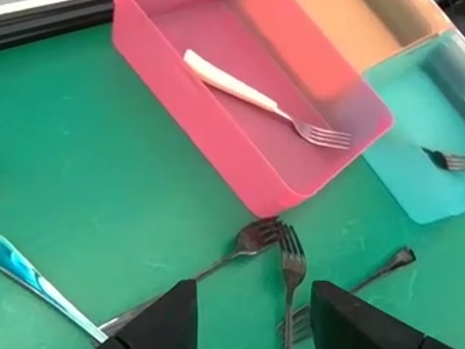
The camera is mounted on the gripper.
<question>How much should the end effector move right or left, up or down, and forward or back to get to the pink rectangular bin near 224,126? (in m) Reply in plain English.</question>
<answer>Head 0.003 m left, 0.006 m up and 0.281 m forward.</answer>
